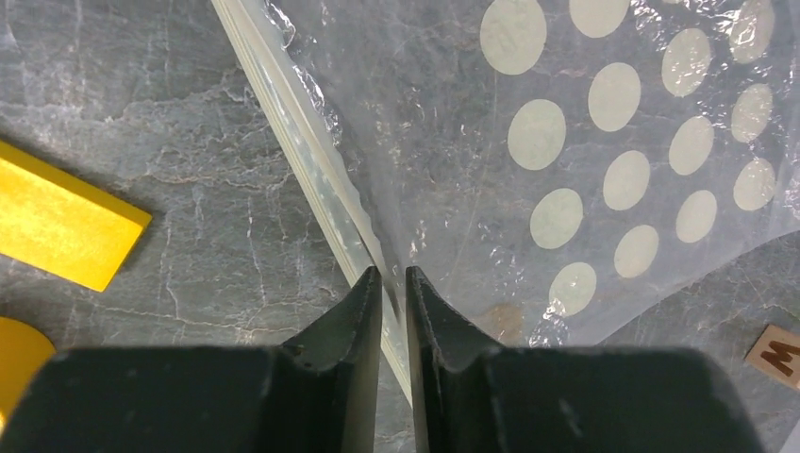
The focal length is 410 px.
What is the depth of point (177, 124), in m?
0.13
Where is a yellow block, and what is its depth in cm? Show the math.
Position in the image: (71, 228)
Opposite edges: (33, 265), (76, 179)
Apparent size = √((76 - 33)² + (265 - 179)²) = 96 px
Physical size ≈ 2.7 cm
Depth = focal length · physical size / apparent size = 410 · 2.7 / 96 = 11.5 cm
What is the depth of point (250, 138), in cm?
13.7
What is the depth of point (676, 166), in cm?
20.4
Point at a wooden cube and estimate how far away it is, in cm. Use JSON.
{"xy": [774, 356], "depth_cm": 26.4}
